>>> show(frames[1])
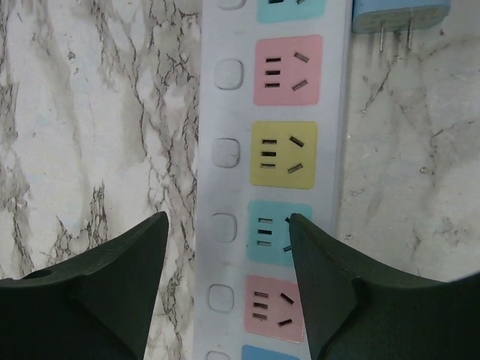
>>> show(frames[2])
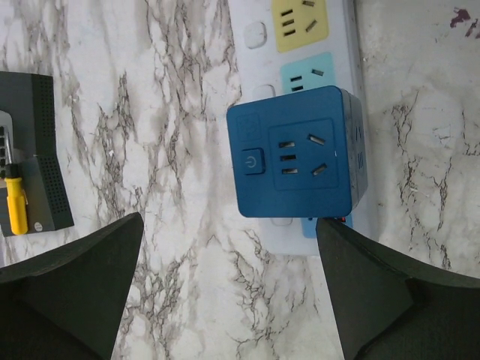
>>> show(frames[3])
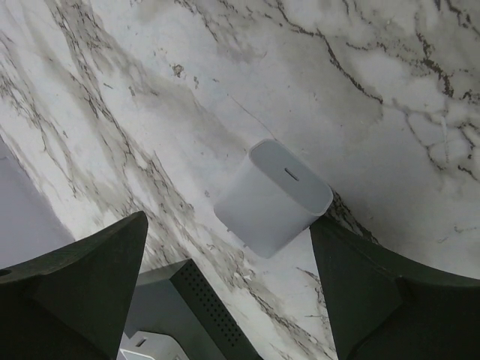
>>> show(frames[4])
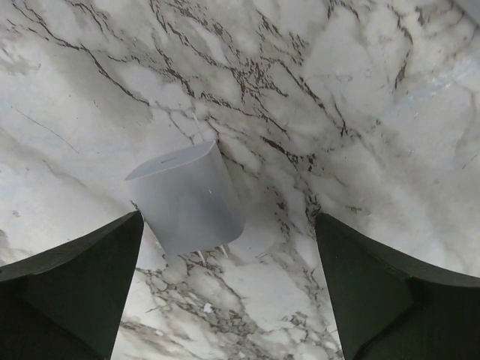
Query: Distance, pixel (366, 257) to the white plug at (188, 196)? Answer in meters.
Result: 0.071 m
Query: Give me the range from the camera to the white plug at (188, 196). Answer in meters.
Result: 0.124 m
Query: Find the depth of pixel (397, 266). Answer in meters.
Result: 0.082 m
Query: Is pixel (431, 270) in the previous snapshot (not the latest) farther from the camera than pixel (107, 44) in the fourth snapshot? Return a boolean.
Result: False
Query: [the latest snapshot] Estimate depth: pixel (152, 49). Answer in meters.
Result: 0.125 m
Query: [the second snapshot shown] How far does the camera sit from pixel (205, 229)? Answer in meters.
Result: 0.288 m
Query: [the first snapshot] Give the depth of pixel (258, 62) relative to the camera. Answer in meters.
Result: 0.154 m
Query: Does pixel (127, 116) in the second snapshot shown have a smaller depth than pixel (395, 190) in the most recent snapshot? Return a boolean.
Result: False
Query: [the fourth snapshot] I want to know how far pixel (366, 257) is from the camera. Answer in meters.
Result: 0.091 m
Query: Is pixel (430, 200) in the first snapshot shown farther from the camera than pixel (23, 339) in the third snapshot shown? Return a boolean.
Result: True
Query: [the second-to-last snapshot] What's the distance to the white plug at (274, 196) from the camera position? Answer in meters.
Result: 0.125 m
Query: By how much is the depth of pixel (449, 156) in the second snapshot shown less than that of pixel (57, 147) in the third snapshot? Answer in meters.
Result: 0.088 m
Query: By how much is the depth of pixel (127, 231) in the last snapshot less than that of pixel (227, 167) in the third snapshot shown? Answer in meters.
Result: 0.039 m
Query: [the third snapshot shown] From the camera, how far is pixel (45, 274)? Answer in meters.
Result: 0.074 m
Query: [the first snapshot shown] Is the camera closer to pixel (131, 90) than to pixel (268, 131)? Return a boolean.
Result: False
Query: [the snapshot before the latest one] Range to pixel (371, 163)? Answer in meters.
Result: 0.125 m
